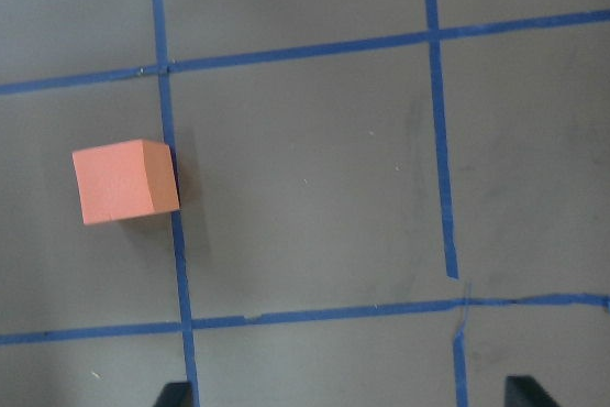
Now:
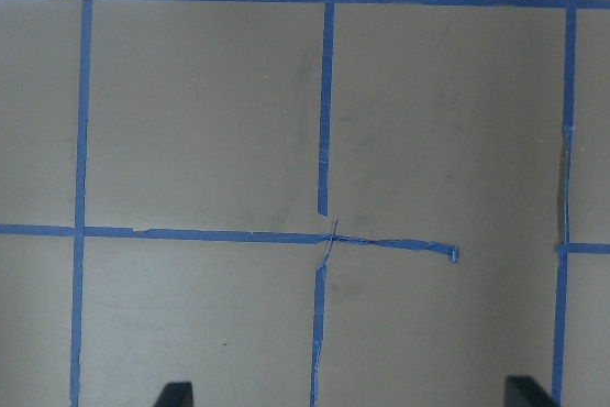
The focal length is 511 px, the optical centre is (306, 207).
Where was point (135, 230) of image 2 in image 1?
[247, 317]
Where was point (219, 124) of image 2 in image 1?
[325, 192]
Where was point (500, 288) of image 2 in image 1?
out of view
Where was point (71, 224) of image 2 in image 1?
[178, 319]
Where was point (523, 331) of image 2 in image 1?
out of view
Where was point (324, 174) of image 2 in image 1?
[450, 233]
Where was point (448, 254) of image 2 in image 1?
[603, 305]
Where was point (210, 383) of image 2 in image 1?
out of view
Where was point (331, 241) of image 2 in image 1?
[466, 306]
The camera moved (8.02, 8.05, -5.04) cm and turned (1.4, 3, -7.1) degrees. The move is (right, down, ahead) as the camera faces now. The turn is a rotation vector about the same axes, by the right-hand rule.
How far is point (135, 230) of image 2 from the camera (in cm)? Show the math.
Same point in image 1: (247, 317)
Lens distortion: small
With the camera's turn undone = (247, 317) rotated by (-1.4, -3, 7.1) degrees = (205, 321)
Shift in y = 321 - 230 = 91 px
Pixels from centre = 321 - 207 = 114 px
Depth = (focal length · move down - pixels from centre · move ahead) / shift = (511 · 8.05 - 114 · (-5.04)) / 91 = (4113.55 - (-574.56)) / 91 = 4688.11 / 91 = 51.5 cm
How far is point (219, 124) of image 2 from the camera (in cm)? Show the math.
Same point in image 1: (325, 192)
Lens distortion: small
With the camera's turn undone = (325, 192) rotated by (-1.4, -3, 7.1) degrees = (299, 205)
Shift in y = 205 - 124 = 81 px
Pixels from centre = 205 - 207 = -2 px
Depth = (focal length · move down - pixels from centre · move ahead) / shift = (511 · 8.05 - (-2) · (-5.04)) / 81 = (4113.55 - 10.08) / 81 = 4103.47 / 81 = 50.7 cm
